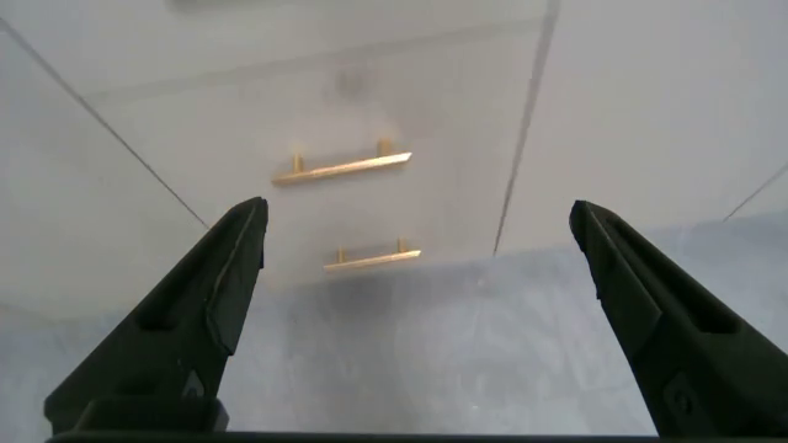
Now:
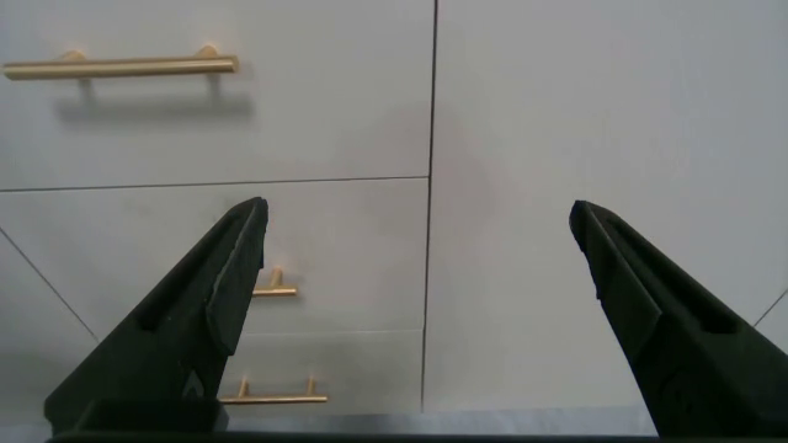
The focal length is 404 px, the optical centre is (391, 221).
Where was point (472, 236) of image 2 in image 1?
[582, 84]
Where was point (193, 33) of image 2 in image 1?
out of view
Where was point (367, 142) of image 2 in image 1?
out of view
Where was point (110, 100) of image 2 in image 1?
out of view
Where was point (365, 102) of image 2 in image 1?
out of view
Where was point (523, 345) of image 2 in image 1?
[600, 184]
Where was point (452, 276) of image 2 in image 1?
[555, 126]
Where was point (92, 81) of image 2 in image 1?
out of view
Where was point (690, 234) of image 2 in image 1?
[781, 55]
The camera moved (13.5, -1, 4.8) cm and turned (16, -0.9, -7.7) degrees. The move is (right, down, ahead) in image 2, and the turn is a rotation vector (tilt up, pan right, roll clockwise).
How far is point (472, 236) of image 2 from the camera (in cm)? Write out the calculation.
In image 1: (582, 84)
Lens distortion: small
Without the rotation = (582, 84) rotated by (-16, 0.9, 7.7) degrees = (590, 227)
Disparity in x = 590 − 472 = 118 px
Pixels from centre = 590 − 391 = 199 px
Depth = (focal length × move right − pixels from centre × move ahead) / disparity = (404 × 13.5 − 199 × 4.8) / 118 = (5454 − 955.2) / 118 = 4498.8 / 118 = 38.1 cm
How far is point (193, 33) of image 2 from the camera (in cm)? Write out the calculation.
In image 1: out of view, so can't triangulate
Depth by eye ≈ 24.8 cm
